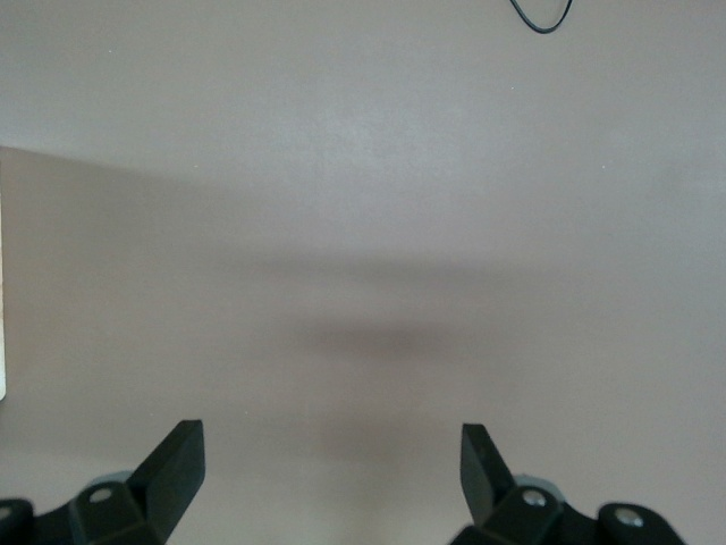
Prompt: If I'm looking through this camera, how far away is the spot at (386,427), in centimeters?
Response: ~61.0 cm

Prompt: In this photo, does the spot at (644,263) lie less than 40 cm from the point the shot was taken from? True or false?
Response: false

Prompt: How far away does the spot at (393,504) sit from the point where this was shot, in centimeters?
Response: ~62.6 cm

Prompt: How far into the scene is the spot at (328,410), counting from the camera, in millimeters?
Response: ~605 mm

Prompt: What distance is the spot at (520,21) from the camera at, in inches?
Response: ~20.6 in

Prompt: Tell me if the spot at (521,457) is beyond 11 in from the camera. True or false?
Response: true

